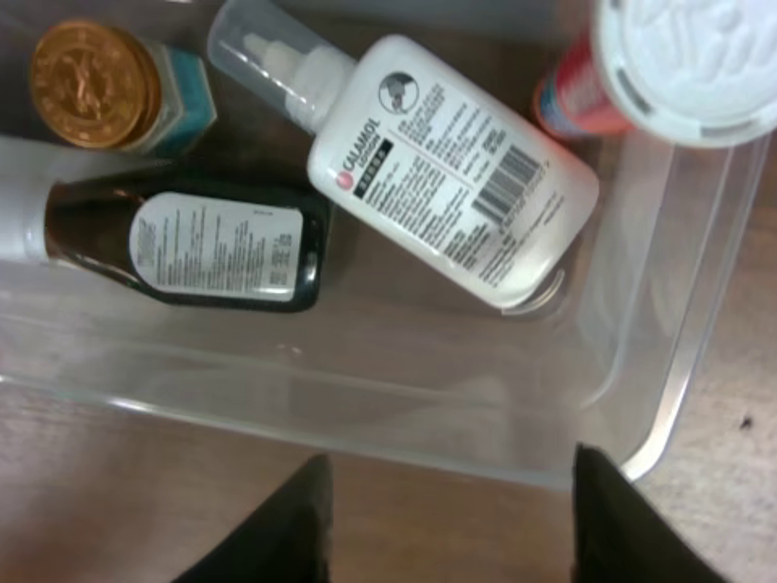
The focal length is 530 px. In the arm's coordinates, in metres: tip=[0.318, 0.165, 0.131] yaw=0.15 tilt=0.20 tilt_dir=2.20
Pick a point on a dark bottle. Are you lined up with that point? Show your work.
Dark bottle: pixel (208, 242)
Where the gripper would land: (463, 290)
Offset right in the picture ~ -0.088 m
Offset up in the picture ~ 0.028 m
Picture right, in the arm's axes = (cos(yaw), sin(yaw)) = (cos(0.15), sin(0.15)) = (0.989, 0.149)
Picture up, in the arm's axes = (-sin(yaw), cos(yaw)) = (-0.149, 0.989)
Move = offset right * picture right + offset up * picture up = -0.088 * (0.989, 0.149) + 0.028 * (-0.149, 0.989) = (-0.091, 0.015) m
Target = tip + move = (0.318, 0.165) + (-0.091, 0.015) = (0.227, 0.180) m
Distance to move = sqrt((-0.091)**2 + 0.015**2) = 0.092 m
Lined up (within 0.02 m)? 0.092 >= 0.02, so no
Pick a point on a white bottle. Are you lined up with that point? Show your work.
White bottle: pixel (431, 162)
Where the gripper would land: (463, 290)
Offset right in the picture ~ -0.011 m
Offset up in the picture ~ 0.055 m
Picture right, in the arm's axes = (cos(yaw), sin(yaw)) = (cos(0.15), sin(0.15)) = (0.989, 0.149)
Picture up, in the arm's axes = (-sin(yaw), cos(yaw)) = (-0.149, 0.989)
Move = offset right * picture right + offset up * picture up = -0.011 * (0.989, 0.149) + 0.055 * (-0.149, 0.989) = (-0.019, 0.053) m
Target = tip + move = (0.318, 0.165) + (-0.019, 0.053) = (0.299, 0.218) m
Distance to move = sqrt((-0.019)**2 + 0.053**2) = 0.056 m
Lined up (within 0.02 m)? 0.056 >= 0.02, so no
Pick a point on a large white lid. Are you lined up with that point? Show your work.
Large white lid: pixel (719, 65)
Where the gripper would land: (463, 290)
Offset right in the picture ~ 0.040 m
Offset up in the picture ~ 0.071 m
Picture right, in the arm's axes = (cos(yaw), sin(yaw)) = (cos(0.15), sin(0.15)) = (0.989, 0.149)
Picture up, in the arm's axes = (-sin(yaw), cos(yaw)) = (-0.149, 0.989)
Move = offset right * picture right + offset up * picture up = 0.040 * (0.989, 0.149) + 0.071 * (-0.149, 0.989) = (0.029, 0.076) m
Target = tip + move = (0.318, 0.165) + (0.029, 0.076) = (0.347, 0.241) m
Distance to move = sqrt(0.029**2 + 0.076**2) = 0.081 m
Lined up (within 0.02 m)? 0.081 >= 0.02, so no
